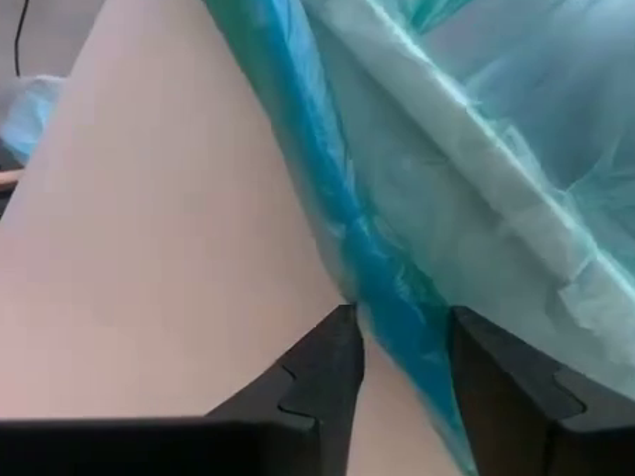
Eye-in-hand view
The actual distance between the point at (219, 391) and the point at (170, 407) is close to two centimetres.
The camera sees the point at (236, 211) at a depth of thirteen centimetres.
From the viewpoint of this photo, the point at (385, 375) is thirteen centimetres away.
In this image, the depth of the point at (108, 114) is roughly thirteen centimetres.
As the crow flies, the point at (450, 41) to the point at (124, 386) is eighteen centimetres.
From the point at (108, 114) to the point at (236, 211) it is five centimetres.
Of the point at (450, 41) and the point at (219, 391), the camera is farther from the point at (450, 41).
